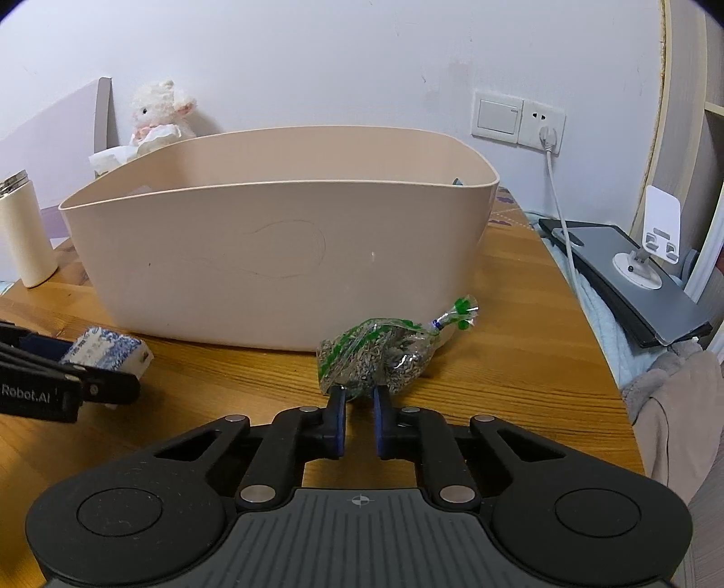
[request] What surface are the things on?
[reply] A brown wooden table
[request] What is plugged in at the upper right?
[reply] It's a white plug with a cable, in a wall socket.
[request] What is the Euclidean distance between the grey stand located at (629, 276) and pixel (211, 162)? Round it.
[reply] 59cm
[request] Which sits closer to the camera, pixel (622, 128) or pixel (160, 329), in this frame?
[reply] pixel (160, 329)
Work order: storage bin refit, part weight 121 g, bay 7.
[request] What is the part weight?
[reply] 121 g
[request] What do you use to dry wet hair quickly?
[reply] A hair dryer
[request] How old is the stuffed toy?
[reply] The photo can't show that
